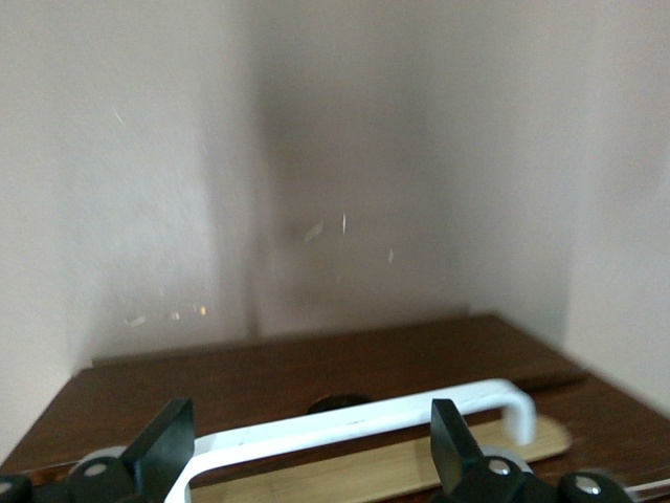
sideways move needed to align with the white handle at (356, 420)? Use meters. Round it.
I'd say 0.02 metres to the right.
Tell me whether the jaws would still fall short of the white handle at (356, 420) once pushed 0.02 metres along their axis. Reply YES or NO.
NO
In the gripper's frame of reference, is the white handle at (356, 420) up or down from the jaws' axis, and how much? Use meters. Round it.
Around 0.01 metres down, I think.
